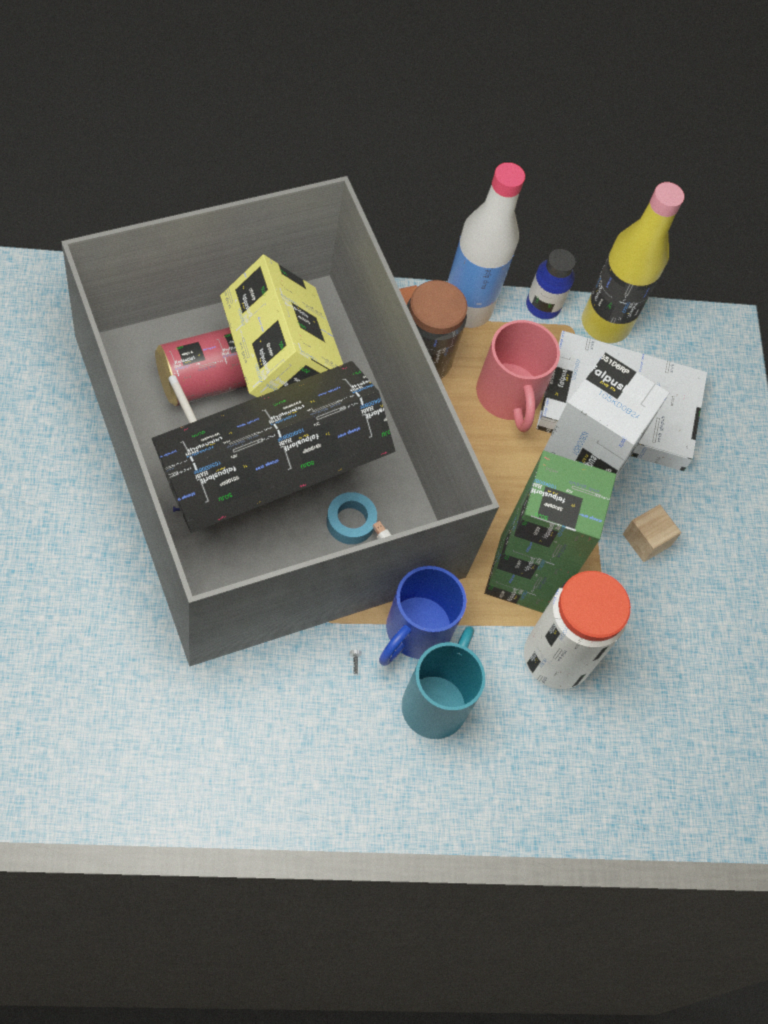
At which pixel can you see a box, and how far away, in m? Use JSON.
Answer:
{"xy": [278, 327], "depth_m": 1.296}

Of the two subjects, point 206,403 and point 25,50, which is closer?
point 206,403

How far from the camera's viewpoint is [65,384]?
143.9 centimetres

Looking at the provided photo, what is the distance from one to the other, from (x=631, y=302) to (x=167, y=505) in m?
0.552

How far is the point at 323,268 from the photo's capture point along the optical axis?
152.2 cm

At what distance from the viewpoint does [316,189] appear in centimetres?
138.6

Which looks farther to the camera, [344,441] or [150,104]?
[150,104]

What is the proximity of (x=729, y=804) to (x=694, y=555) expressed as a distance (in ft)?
0.883

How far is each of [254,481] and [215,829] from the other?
32.8 cm

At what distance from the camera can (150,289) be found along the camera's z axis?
1432 mm

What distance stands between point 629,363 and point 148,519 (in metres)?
0.575

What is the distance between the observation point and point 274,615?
1.281m

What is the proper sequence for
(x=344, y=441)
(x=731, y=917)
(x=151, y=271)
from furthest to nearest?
1. (x=151, y=271)
2. (x=344, y=441)
3. (x=731, y=917)

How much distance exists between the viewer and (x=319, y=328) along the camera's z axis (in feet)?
4.415

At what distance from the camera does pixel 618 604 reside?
1.243 meters

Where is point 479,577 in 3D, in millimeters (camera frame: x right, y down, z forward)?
(100, 68, 1403)

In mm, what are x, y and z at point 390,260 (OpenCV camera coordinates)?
(11, -439, 2344)

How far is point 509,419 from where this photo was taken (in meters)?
1.489
